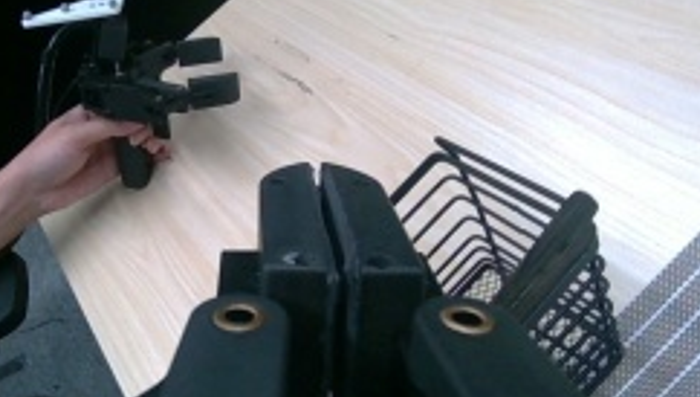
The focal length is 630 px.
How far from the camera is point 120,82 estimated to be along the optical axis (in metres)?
0.460

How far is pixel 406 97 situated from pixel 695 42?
0.609ft

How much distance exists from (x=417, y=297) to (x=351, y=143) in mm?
409

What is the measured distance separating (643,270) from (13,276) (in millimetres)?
450

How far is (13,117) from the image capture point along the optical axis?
3.782 ft

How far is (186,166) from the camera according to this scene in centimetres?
53.9

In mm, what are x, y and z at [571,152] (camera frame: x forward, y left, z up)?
(415, -135, 29)

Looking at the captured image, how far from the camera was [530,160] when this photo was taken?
0.422m

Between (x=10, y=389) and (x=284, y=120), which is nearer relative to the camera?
(x=284, y=120)

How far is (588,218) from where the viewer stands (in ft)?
0.739

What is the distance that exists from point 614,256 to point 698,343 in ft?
0.190

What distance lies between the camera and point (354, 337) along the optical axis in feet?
0.264

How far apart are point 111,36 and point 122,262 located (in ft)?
0.601

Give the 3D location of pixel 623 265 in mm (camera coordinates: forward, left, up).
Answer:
(365, -144, -35)

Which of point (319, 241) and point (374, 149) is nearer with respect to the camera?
point (319, 241)

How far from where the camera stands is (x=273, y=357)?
6.5 centimetres

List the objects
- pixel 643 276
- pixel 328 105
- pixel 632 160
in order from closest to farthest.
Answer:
pixel 643 276 → pixel 632 160 → pixel 328 105

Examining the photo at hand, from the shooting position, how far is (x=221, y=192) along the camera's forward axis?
0.504 metres

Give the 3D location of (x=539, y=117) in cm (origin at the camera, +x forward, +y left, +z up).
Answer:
(43.9, -12.3, 5.4)

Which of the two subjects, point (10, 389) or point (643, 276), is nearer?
point (643, 276)

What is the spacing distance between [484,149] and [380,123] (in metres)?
0.085

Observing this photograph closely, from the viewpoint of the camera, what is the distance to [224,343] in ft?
0.216

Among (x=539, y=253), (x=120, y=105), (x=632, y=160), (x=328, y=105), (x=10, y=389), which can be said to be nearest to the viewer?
(x=539, y=253)
